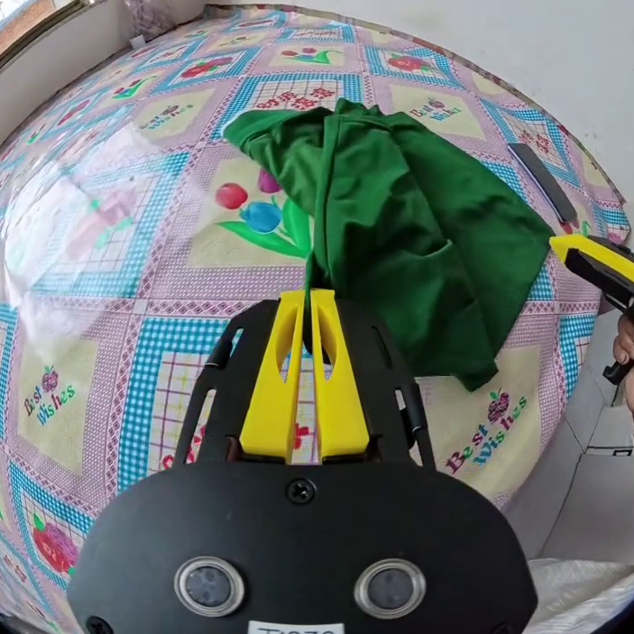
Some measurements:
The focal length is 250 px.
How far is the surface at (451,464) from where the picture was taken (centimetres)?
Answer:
22.5 cm
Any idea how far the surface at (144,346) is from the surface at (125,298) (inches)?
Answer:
3.1 in
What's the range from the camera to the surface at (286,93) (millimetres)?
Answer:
397 mm
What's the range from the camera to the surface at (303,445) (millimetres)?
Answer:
231 mm
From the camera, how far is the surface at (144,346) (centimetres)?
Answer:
26.0 cm
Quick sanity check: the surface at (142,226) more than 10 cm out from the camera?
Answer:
yes
